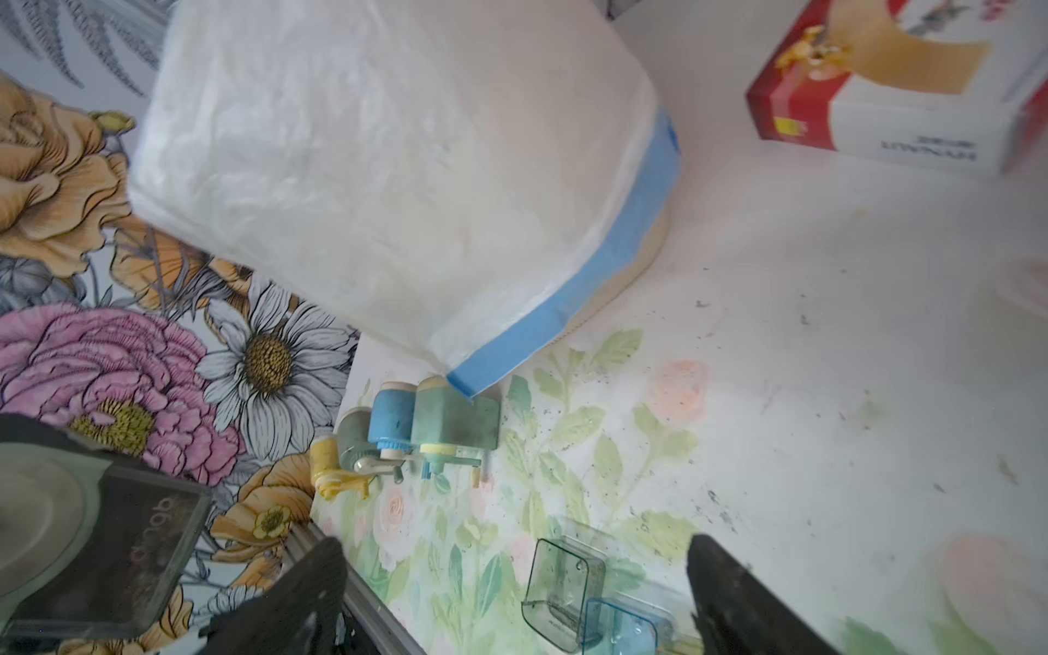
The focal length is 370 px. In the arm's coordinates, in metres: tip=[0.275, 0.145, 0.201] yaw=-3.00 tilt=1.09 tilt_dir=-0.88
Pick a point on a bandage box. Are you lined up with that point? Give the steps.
Bandage box: pixel (915, 83)
Spot straight below the gripper: (742, 529)
Error right in the picture ≈ 0.132 m
Error up in the picture ≈ 0.200 m
Picture right, in the arm's axes = (cos(yaw), sin(yaw)) = (cos(-3.00), sin(-3.00)) = (-0.990, -0.141)
Picture up, in the arm's axes = (-sin(yaw), cos(yaw)) = (0.141, -0.990)
Move = error right * picture right + error up * picture up = 0.132 * (-0.990, -0.141) + 0.200 * (0.141, -0.990) = (-0.102, -0.217) m
Target = tip + move = (0.275, 0.145) + (-0.102, -0.217) = (0.173, -0.072) m
Length of the move = sqrt((-0.102)^2 + (-0.217)^2) = 0.240 m
Lined up (within 0.02 m)? 0.240 >= 0.02, so no
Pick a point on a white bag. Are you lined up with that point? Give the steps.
White bag: pixel (402, 153)
Spot straight below the gripper: (742, 529)
Error right in the picture ≈ -0.042 m
Error up in the picture ≈ 0.139 m
Picture right, in the arm's axes = (cos(yaw), sin(yaw)) = (cos(-3.00), sin(-3.00)) = (-0.990, -0.141)
Picture up, in the arm's axes = (-sin(yaw), cos(yaw)) = (0.141, -0.990)
Move = error right * picture right + error up * picture up = -0.042 * (-0.990, -0.141) + 0.139 * (0.141, -0.990) = (0.061, -0.132) m
Target = tip + move = (0.275, 0.145) + (0.061, -0.132) = (0.336, 0.013) m
Length of the move = sqrt(0.061^2 + (-0.132)^2) = 0.145 m
Lined up (within 0.02 m)? 0.145 >= 0.02, so no
